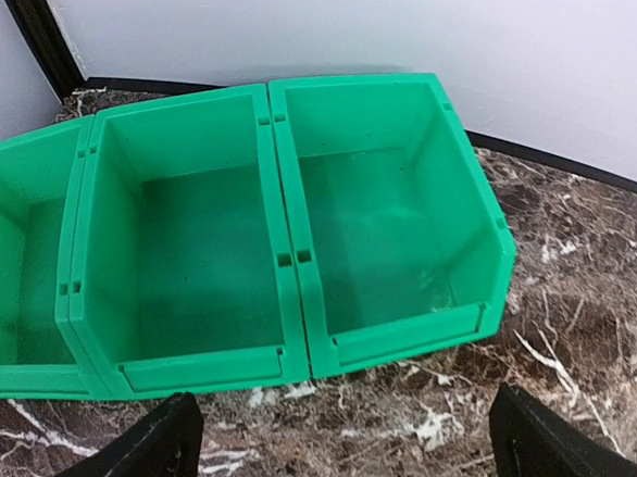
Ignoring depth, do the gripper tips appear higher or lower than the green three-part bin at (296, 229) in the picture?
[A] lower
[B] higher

[A] lower

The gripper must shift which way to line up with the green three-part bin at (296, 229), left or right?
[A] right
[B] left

[B] left

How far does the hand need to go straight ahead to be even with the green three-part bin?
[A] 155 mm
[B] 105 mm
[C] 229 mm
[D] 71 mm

[B] 105 mm

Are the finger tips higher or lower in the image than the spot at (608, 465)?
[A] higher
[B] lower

[A] higher

